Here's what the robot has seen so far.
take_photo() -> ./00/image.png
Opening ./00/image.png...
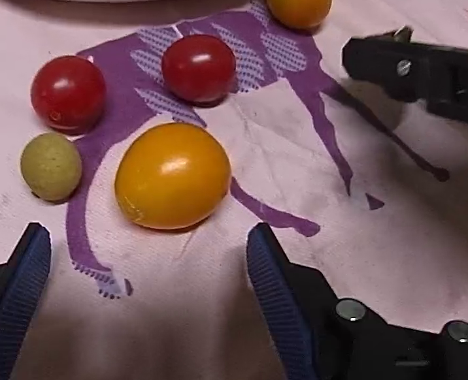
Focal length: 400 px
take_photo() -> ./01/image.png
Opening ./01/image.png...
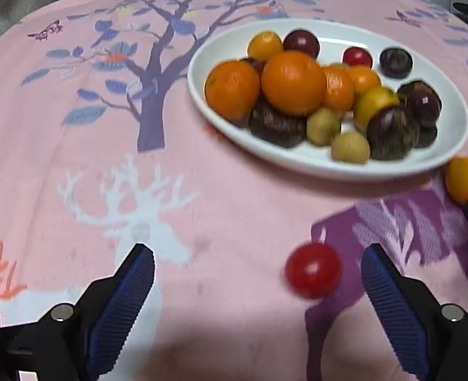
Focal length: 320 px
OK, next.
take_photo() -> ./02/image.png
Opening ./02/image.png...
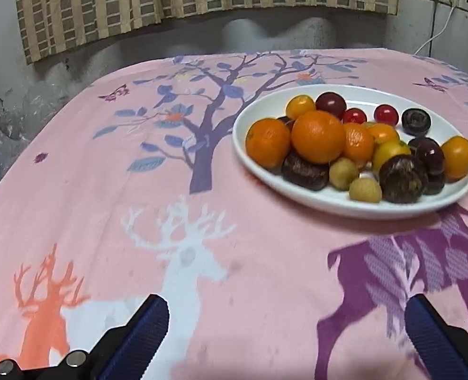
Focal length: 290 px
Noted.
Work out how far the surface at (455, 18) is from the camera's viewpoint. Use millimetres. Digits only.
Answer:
778
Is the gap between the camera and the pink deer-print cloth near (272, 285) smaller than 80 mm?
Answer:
no
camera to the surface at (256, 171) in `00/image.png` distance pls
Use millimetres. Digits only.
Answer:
162
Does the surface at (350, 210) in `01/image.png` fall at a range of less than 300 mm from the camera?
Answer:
yes
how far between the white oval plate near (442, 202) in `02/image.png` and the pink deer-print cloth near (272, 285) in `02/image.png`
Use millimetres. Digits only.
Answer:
141
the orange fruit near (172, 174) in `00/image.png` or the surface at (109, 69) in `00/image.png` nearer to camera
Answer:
orange fruit near (172, 174) in `00/image.png`
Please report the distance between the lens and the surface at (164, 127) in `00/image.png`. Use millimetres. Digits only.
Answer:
130
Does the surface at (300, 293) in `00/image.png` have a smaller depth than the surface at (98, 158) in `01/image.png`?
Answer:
yes
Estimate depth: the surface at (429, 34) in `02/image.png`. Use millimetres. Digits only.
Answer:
849
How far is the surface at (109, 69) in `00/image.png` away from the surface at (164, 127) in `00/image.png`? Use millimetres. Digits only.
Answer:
64
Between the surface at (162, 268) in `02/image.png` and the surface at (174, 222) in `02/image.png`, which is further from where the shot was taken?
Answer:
surface at (174, 222) in `02/image.png`
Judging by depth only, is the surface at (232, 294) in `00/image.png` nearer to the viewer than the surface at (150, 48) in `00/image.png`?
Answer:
yes
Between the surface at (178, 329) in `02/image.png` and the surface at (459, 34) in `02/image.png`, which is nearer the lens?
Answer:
surface at (178, 329) in `02/image.png`
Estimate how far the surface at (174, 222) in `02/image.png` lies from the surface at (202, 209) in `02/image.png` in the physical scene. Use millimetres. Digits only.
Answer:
27
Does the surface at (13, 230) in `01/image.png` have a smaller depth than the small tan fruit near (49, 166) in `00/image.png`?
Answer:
no
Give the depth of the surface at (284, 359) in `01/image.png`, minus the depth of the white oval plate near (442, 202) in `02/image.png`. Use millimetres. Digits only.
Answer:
-33
